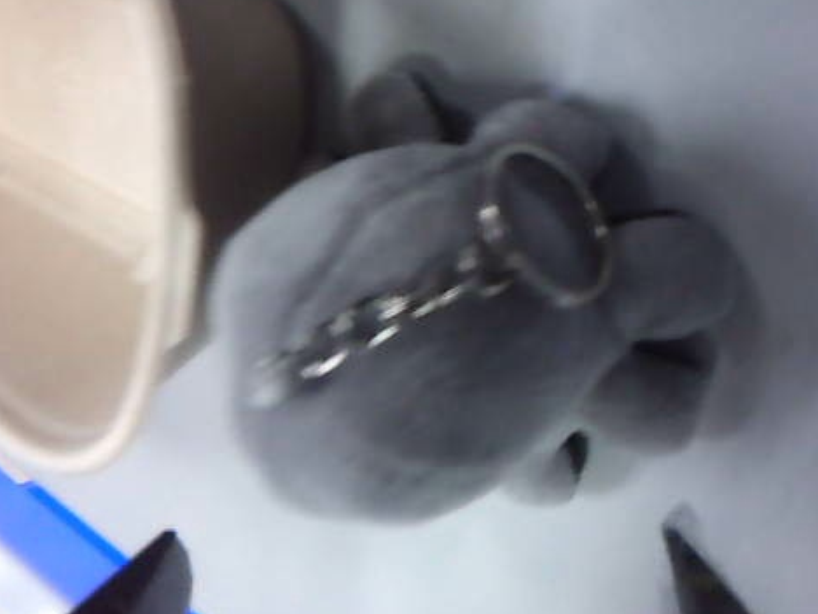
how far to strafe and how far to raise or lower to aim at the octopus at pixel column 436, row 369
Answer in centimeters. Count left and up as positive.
[-0.1, 1.3]

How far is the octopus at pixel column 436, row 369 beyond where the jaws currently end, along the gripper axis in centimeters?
1.4

